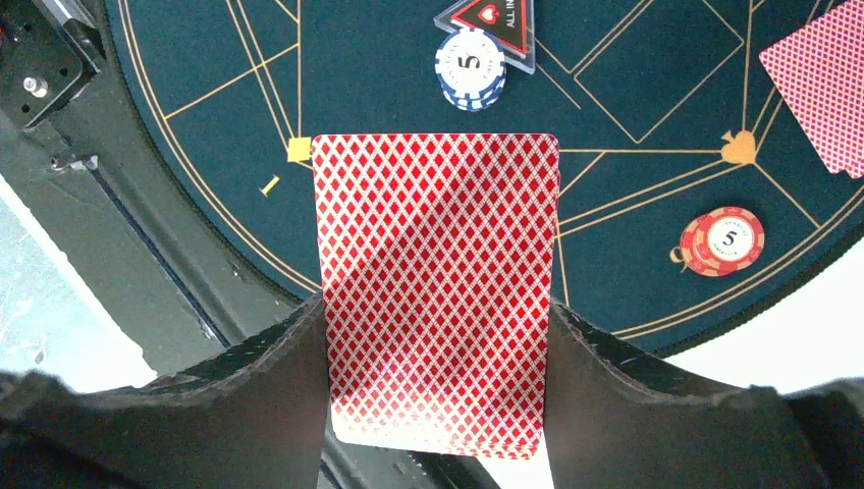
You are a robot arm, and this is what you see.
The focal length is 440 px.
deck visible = true
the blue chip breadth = 1.5 inches
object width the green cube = no green cube in view
